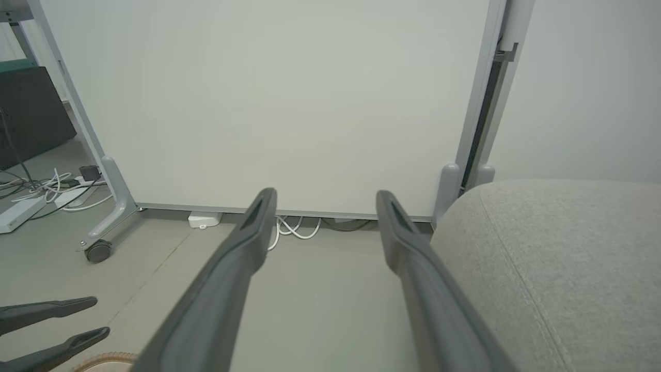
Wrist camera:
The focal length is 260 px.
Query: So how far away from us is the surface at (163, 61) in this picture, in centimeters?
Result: 56.8 cm.
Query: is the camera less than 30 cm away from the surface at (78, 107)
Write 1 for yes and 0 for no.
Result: 0
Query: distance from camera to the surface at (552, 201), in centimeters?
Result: 28.3 cm.
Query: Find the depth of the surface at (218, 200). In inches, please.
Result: 30.0 in.
